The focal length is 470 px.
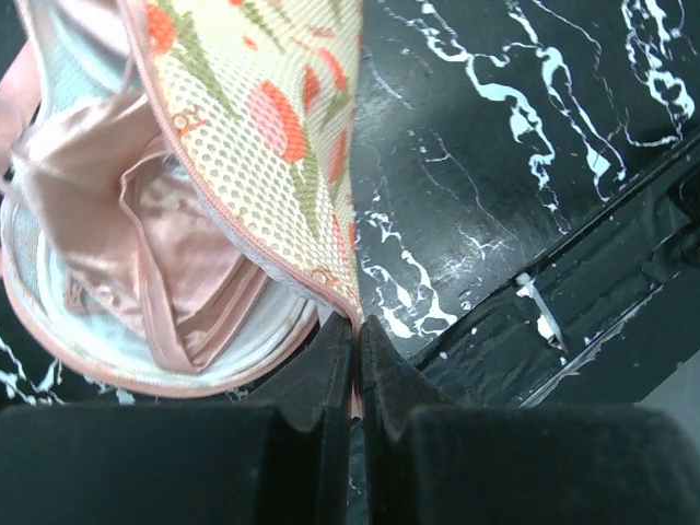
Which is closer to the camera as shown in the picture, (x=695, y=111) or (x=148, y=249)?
(x=148, y=249)

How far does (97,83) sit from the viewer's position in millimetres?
265

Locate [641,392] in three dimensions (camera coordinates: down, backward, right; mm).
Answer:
(92, -324, 206)

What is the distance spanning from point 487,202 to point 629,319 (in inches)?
5.18

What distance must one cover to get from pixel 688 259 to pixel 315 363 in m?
0.338

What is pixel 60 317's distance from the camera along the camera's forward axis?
0.251 m

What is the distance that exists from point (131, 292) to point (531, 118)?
27.2 centimetres

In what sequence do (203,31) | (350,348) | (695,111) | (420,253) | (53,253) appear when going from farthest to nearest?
(695,111)
(420,253)
(53,253)
(203,31)
(350,348)

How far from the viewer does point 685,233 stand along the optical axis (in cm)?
32.9

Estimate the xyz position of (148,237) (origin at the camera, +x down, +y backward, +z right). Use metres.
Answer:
(-0.014, -0.268, -0.113)

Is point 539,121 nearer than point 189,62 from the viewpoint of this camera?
No

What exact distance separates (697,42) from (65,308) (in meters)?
0.447

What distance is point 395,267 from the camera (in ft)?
1.008

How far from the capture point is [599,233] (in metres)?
0.323

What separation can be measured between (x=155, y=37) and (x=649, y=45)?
1.117 feet

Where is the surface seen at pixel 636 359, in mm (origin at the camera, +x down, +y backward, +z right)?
(68, -323, 201)

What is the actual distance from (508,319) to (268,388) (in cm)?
26.0

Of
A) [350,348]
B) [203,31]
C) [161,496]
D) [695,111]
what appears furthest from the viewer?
[695,111]

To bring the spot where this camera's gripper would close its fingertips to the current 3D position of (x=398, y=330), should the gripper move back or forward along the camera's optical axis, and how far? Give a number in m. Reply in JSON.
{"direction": "forward", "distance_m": 0.158}

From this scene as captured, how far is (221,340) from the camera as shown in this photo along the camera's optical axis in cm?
26.4

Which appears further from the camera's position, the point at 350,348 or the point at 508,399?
the point at 508,399

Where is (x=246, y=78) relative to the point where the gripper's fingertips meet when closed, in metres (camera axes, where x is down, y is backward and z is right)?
(-0.078, -0.002, -0.035)

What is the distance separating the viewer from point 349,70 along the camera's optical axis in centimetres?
25.0

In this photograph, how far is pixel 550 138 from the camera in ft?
1.044

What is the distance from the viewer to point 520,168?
316mm

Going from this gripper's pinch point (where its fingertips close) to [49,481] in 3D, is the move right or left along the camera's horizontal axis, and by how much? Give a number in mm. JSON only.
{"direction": "left", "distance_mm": 22}

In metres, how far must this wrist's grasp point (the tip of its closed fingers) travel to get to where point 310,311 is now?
0.131
